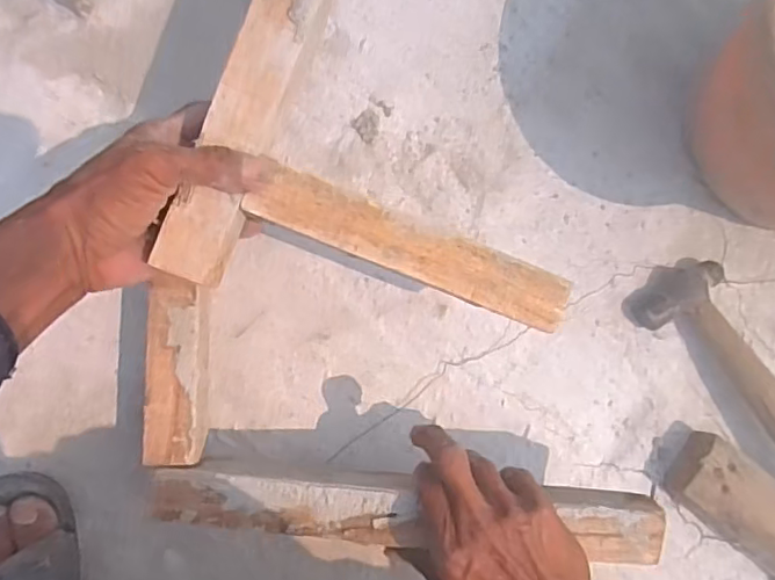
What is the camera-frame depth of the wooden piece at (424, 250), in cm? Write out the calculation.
Opposite edges: (264, 189), (565, 309)
Real size parallel to the image plane ≈ 19.0 cm
Apparent size = √((565 - 264)² + (309 - 189)²) = 324 px
Focal length ≈ 660 px
Distance = focal length · real size / apparent size = 660 · 19.0 / 324 = 38.7 cm
